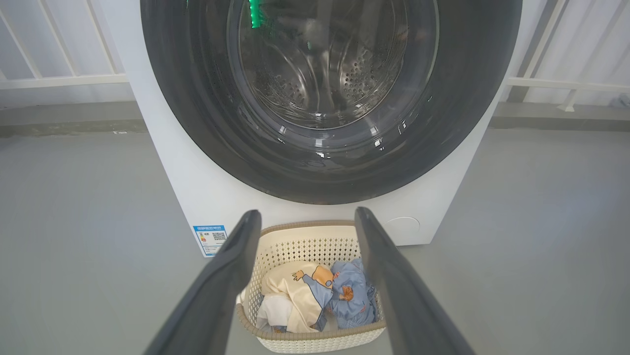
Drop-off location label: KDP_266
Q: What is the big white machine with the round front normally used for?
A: It is normally used for washing clothes.
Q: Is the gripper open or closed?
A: The gripper is open, with a wide gap between its two fingers.
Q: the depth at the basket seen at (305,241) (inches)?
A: I'd estimate 21.9 in.
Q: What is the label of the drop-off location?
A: The drop-off location label is KDP_266.
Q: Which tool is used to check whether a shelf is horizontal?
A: A spirit level
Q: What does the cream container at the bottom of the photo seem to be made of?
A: It seems to be made of plastic.
